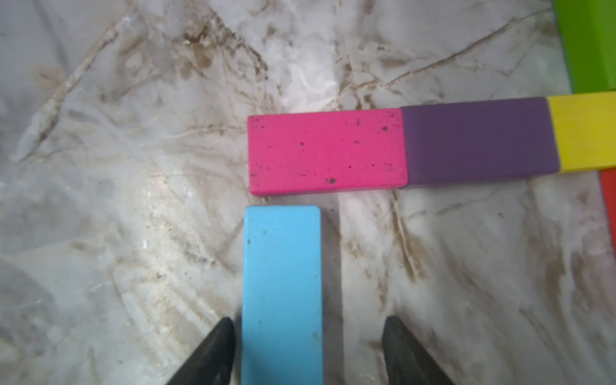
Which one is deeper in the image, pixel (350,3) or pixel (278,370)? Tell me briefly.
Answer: Pixel (350,3) is the more distant one.
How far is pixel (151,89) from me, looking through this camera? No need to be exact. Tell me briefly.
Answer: I'd estimate 11 centimetres.
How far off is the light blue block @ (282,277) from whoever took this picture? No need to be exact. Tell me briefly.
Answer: The light blue block @ (282,277) sits about 9 centimetres away.
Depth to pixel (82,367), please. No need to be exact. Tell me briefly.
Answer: That's 10 centimetres.
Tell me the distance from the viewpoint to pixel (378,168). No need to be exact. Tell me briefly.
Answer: 9 centimetres, roughly.
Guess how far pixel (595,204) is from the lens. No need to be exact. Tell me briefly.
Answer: Around 11 centimetres.
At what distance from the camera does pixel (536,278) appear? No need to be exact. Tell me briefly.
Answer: I'd say 10 centimetres.
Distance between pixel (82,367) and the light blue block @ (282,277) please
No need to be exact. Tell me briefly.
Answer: 9 centimetres
